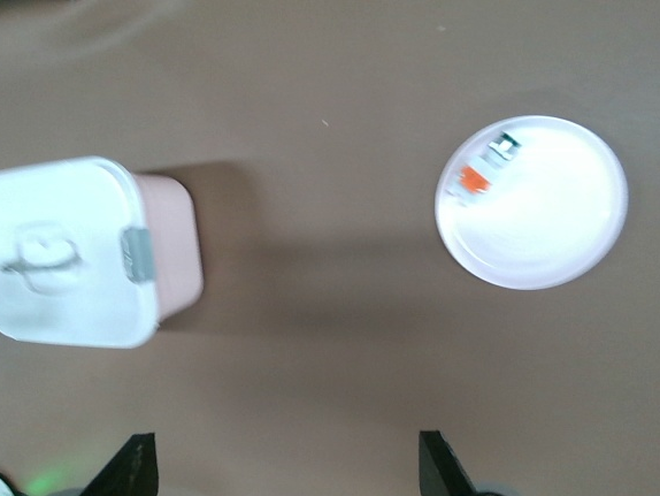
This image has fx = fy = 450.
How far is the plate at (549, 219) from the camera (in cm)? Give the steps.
True span ≈ 18.5 cm
Opposite edges: (531, 116), (531, 289)
Span in pixels = 289 - 116 = 173 px
Depth = focal length * true span / span in pixels = 450 * 18.5 / 173 = 48.1 cm
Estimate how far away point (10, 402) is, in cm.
96.0
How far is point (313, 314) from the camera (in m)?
0.62
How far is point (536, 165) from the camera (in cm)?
48.1
